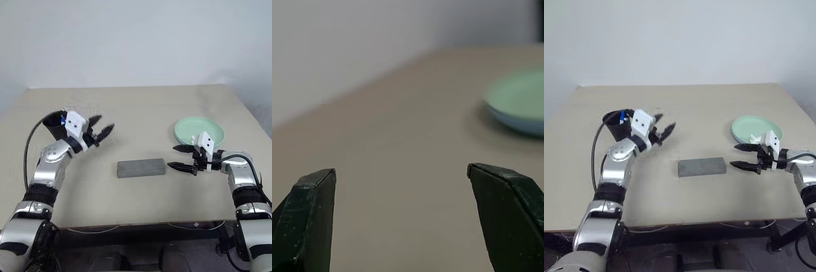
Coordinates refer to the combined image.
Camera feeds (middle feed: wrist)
So how far away from us is pixel [295, 245] in this picture (centimetres)? Round it. Write numbers in words.
Answer: Six centimetres.
Estimate how far from the lens pixel [302, 242] is. In centimetres, please. Round it. Write numbers in words.
Answer: Six centimetres.
Let me know the depth of pixel [479, 170]. In centimetres, please. Round it. Write numbers in words.
Answer: Ten centimetres.
Of pixel [490, 231] and pixel [543, 229], which sits deeper in the scene?
Answer: Pixel [490, 231].
Pixel [534, 187] — depth (centimetres)? Round it. Write numbers in words.
Answer: Eight centimetres.
Estimate the real-world distance between pixel [479, 170] and pixel [543, 229]. In centimetres, please. Round it. Write numbers in words.
Answer: Four centimetres.
What's the depth of pixel [522, 186] in this frame (centimetres)? Round it. Write numbers in words.
Answer: Eight centimetres.
